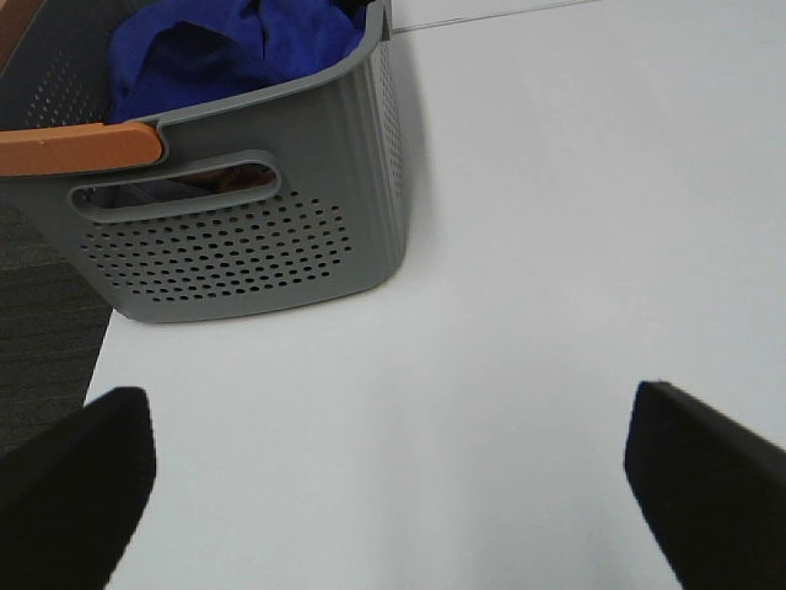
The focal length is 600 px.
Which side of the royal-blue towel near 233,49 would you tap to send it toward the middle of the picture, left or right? left
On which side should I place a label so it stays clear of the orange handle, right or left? right
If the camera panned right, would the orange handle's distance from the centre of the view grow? yes
